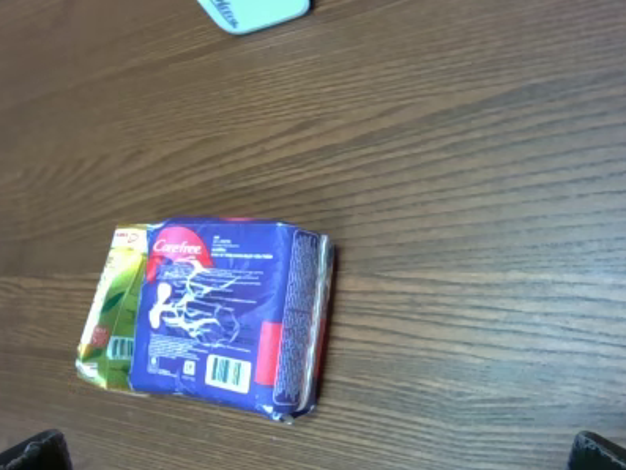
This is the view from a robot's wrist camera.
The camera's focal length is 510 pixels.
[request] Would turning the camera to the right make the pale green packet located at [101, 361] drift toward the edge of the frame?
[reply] yes
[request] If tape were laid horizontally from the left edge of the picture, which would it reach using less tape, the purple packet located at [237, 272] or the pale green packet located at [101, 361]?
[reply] the pale green packet
